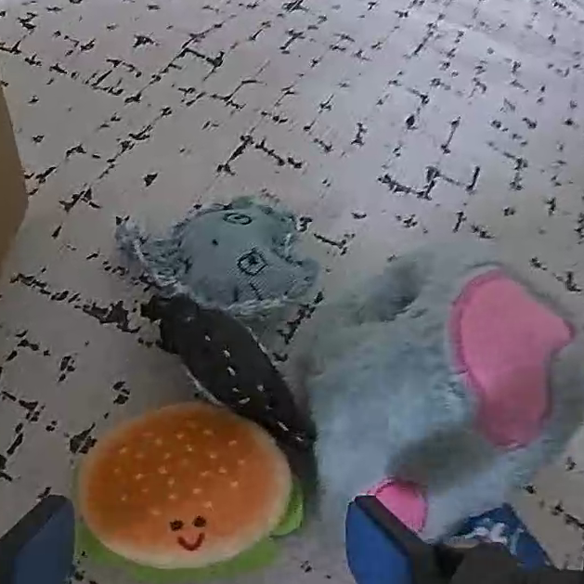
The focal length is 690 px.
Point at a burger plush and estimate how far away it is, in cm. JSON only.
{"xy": [188, 486], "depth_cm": 18.2}
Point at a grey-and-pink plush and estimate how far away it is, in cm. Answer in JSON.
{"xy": [452, 384], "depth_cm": 17.0}
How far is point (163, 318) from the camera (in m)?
0.212
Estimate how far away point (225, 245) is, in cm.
23.9
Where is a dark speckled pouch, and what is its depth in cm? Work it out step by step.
Location: (234, 365)
Edges: (209, 395), (260, 345)
Span in the image = √((260 − 209)² + (395 − 345)²) = 71 px
Actual span ≈ 2.0 cm
Depth = focal length × actual span / span in the image = 690 × 2.0 / 71 = 19.4 cm
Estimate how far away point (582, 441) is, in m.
0.248
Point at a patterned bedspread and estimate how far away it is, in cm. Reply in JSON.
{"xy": [311, 48], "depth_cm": 34.9}
